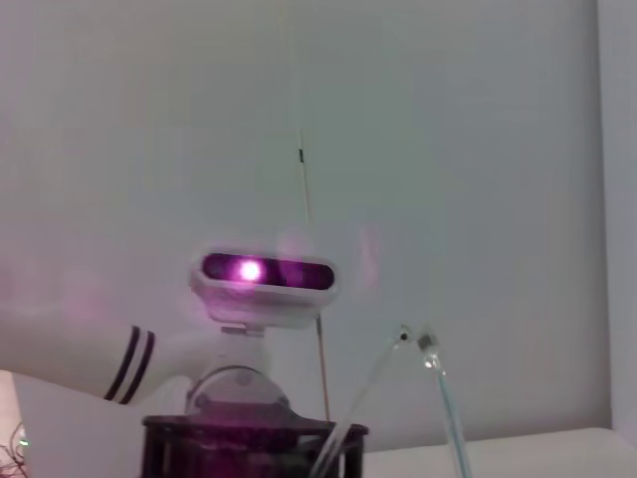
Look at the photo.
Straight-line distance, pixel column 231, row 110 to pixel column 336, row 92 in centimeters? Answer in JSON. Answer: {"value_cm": 13.0}
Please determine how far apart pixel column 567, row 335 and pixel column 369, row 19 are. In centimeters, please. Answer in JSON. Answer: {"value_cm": 47.7}
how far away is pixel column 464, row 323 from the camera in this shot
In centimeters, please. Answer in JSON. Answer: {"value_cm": 79.8}
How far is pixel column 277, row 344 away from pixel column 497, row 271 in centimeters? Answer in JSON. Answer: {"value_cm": 30.3}
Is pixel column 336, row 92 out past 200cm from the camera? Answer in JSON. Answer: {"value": false}
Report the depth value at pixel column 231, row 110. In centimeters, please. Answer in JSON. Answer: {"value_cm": 73.6}
